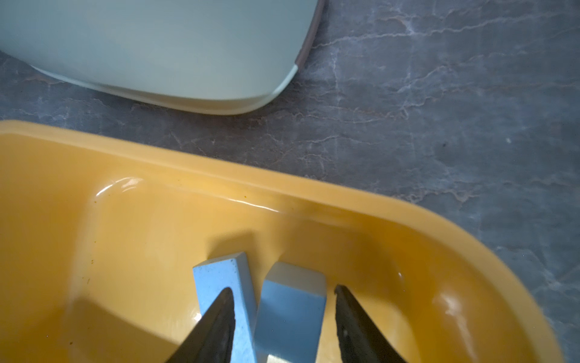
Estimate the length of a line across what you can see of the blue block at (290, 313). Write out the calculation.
True size ≈ 2.9 cm
Endpoints: (258, 307), (322, 319)
Apparent size = sqrt((322 - 258)^2 + (319 - 307)^2) = 65 px
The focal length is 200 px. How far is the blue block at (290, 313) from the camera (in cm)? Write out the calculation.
Distance from the camera = focal length * true size / apparent size = 200 * 2.9 / 65 = 8.9 cm
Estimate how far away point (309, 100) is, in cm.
12.9
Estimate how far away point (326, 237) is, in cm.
11.8
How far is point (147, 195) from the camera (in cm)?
14.2
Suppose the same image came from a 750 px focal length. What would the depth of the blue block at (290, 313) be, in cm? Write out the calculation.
Distance from the camera = focal length * true size / apparent size = 750 * 2.9 / 65 = 33.5 cm
